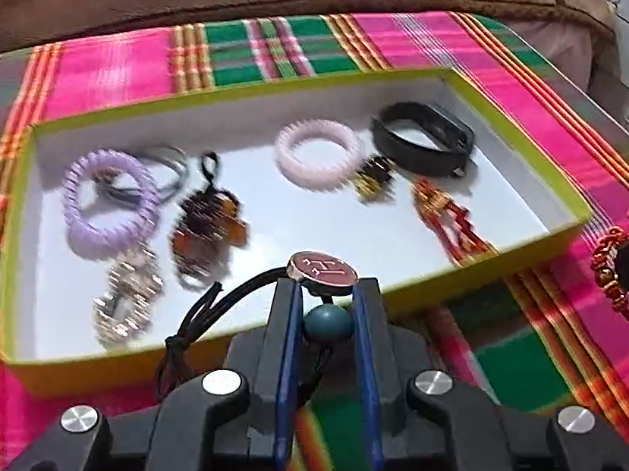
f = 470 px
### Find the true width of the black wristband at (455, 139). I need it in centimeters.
About 6.2cm.

